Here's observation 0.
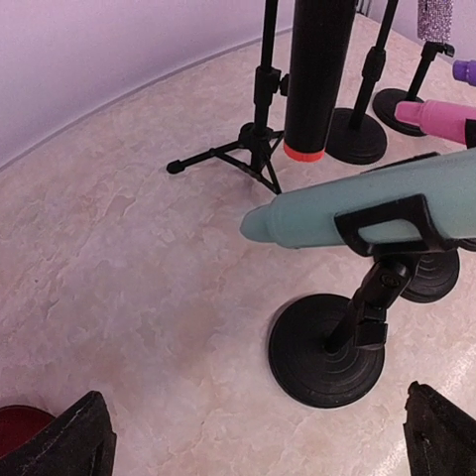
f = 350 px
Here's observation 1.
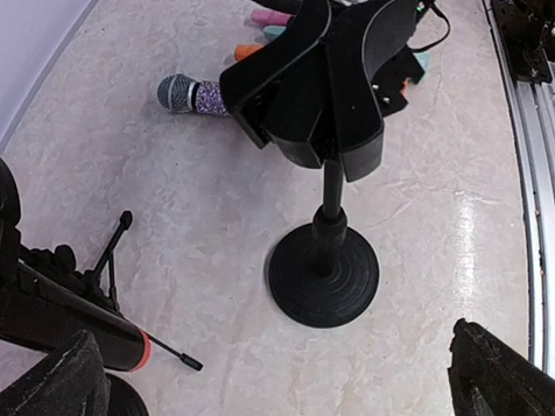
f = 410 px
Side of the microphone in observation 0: right.
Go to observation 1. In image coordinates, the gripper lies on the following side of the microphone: right.
